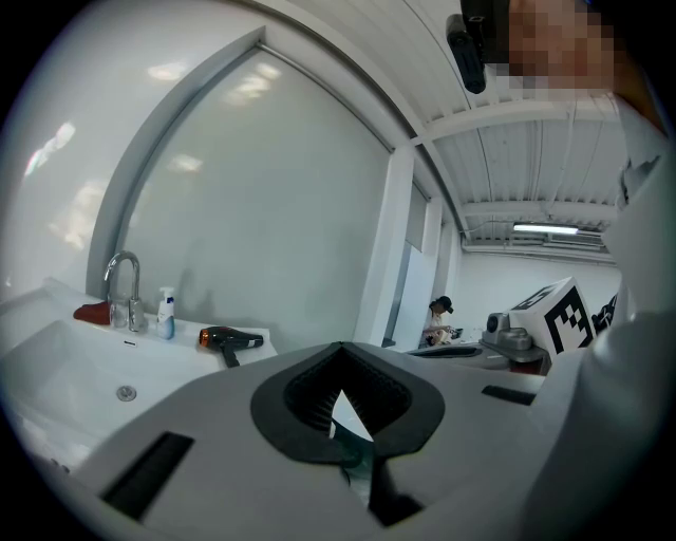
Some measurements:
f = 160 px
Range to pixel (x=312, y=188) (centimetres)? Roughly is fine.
93 centimetres

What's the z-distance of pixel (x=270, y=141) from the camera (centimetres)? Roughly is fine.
73 centimetres

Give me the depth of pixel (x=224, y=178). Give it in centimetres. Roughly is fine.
61 centimetres

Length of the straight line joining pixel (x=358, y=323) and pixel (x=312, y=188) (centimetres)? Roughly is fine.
109 centimetres

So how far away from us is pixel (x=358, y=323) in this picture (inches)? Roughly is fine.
51 inches

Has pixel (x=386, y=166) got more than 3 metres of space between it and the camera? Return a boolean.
false

